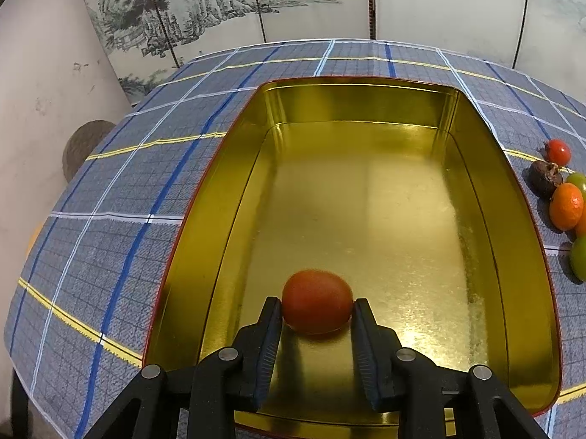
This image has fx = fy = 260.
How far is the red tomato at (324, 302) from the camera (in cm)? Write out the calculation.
True size ≈ 3.0 cm
Edges: (281, 302), (352, 302)
Size in the image = 352 - 281 = 71 px
Depth = focal length * true size / size in the image = 260 * 3.0 / 71 = 11.0 cm
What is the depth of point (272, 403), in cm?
11.2
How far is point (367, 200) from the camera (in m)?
0.17
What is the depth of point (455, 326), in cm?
12.3
